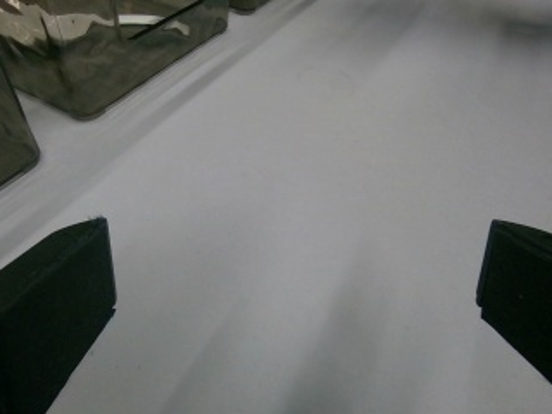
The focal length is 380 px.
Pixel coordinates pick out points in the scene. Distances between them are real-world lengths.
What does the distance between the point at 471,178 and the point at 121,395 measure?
202mm

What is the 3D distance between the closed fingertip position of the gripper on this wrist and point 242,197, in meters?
0.074

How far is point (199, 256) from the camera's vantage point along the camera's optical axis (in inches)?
6.28

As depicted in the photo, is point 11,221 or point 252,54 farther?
point 252,54

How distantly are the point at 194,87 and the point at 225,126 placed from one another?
4.3 cm

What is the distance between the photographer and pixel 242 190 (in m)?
0.186

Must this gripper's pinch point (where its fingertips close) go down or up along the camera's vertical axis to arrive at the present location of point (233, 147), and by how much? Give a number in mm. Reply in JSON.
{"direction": "up", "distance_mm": 40}

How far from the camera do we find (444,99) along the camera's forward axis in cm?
26.4

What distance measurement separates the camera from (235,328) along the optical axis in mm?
142

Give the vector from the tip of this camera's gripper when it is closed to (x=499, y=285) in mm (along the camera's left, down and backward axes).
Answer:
(-43, 9, 32)

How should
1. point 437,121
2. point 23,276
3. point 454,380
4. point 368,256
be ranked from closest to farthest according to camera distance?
point 23,276
point 454,380
point 368,256
point 437,121

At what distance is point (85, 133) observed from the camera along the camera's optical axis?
7.81 inches

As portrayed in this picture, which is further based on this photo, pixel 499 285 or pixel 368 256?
pixel 368 256

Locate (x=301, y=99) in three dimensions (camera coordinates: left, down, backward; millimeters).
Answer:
(-16, -70, -243)

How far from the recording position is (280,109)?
9.18 inches

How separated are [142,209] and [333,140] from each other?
0.375 feet

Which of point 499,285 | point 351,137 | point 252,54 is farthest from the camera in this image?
point 252,54

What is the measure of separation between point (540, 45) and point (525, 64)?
50 mm

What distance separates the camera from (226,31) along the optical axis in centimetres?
28.8

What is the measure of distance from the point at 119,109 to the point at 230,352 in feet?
0.504

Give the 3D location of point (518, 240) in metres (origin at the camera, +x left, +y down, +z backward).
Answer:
(-0.049, 0.007, -0.077)

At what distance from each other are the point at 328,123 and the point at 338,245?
90 millimetres

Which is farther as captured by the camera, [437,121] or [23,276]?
[437,121]

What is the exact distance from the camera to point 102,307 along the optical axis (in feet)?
0.252

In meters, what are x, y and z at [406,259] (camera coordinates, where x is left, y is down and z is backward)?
(-0.059, 0.024, -0.173)

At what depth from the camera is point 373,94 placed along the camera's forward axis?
257mm

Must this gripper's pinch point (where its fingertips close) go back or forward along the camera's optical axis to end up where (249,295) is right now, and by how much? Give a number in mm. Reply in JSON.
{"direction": "forward", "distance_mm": 37}
